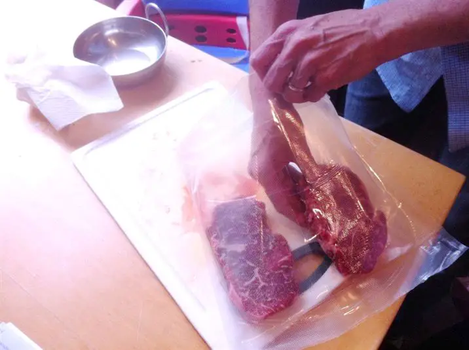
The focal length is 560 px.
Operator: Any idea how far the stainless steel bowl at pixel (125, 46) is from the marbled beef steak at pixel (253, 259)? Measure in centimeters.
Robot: It's about 49.7 cm.
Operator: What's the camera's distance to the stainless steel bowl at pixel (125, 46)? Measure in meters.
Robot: Depth: 1.019 m.
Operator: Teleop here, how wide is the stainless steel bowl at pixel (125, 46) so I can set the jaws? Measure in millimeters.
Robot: It measures about 168 mm.
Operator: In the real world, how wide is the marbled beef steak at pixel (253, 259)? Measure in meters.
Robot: About 0.091 m across.
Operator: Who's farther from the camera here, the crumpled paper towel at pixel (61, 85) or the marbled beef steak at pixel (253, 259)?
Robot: Probably the crumpled paper towel.
